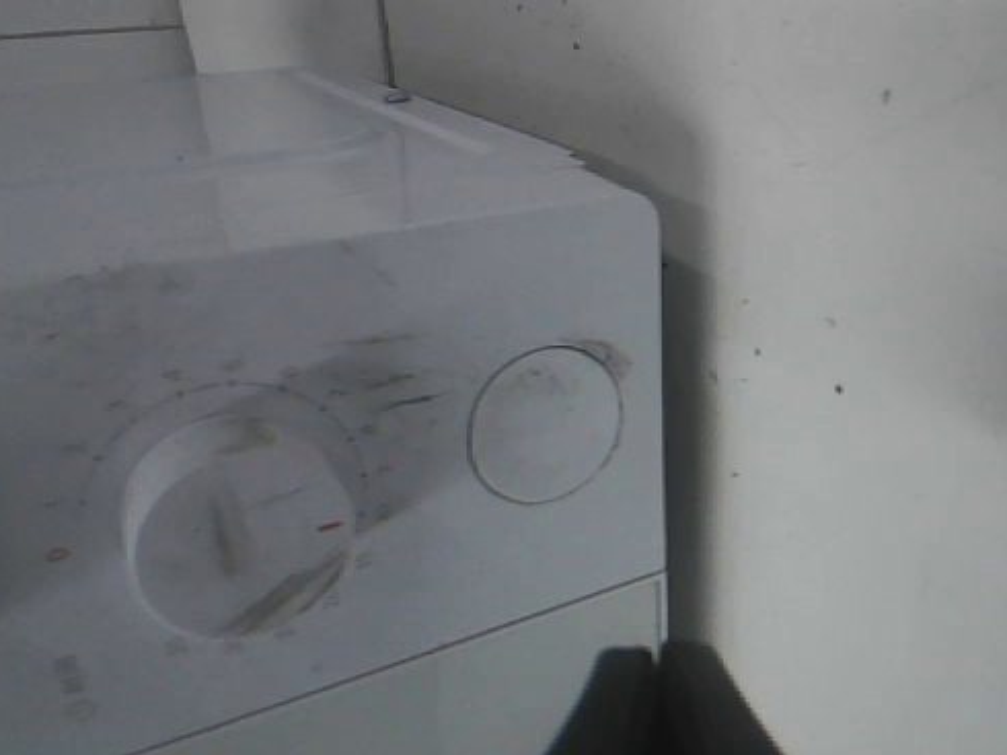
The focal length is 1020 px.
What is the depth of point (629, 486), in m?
0.23
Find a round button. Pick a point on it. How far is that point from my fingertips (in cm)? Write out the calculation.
Where the fingertips would meet: at (653, 719), depth ≈ 12.0 cm
Round button: at (543, 424), depth ≈ 21.3 cm
Ahead = object depth - fingertip depth = 21.3 - 12.0 = 9.3 cm
Right of the fingertips ≈ -2.3 cm
Down from the fingertips ≈ -3.7 cm
Total distance = √(ahead² + right² + down²) = √(9.3² + (-2.3)² + (-3.7)²) = 10.3 cm
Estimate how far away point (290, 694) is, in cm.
20.7
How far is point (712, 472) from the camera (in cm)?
24.7
